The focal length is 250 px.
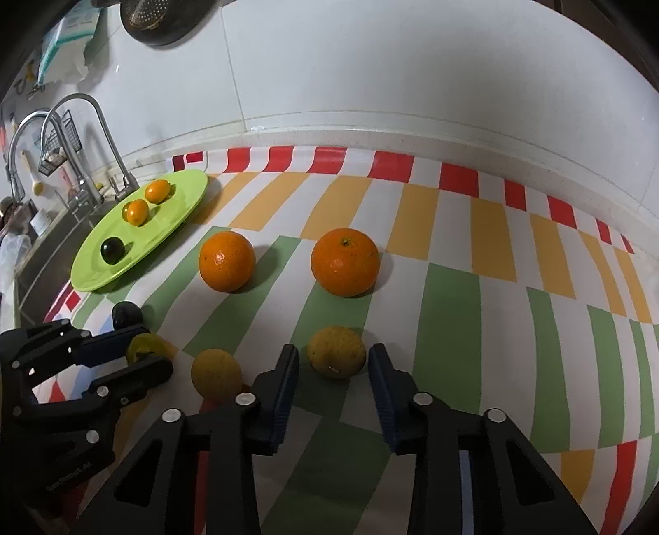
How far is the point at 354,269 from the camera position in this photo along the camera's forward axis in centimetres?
13.6

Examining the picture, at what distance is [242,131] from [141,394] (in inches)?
13.28

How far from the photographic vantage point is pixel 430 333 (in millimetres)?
134

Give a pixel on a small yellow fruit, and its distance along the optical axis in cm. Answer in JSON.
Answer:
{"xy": [337, 352], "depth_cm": 10.9}

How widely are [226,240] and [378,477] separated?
0.511ft

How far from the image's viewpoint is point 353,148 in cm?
26.0

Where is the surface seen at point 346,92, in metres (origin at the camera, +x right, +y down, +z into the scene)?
(0.014, -0.212, 0.223)

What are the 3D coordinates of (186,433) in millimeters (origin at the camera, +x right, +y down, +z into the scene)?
(-46, 47, 59)

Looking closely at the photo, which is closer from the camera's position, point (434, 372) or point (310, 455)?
point (310, 455)

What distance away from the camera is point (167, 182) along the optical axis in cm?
26.3

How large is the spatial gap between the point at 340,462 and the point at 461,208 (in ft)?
0.718

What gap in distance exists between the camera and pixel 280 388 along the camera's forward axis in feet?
0.283

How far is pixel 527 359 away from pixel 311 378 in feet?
0.415

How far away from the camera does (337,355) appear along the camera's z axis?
0.356 feet

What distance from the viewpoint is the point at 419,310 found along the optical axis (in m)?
0.144

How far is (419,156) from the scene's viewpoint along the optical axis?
0.241m

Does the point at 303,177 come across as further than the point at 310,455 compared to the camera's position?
Yes

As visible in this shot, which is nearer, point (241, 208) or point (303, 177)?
point (241, 208)
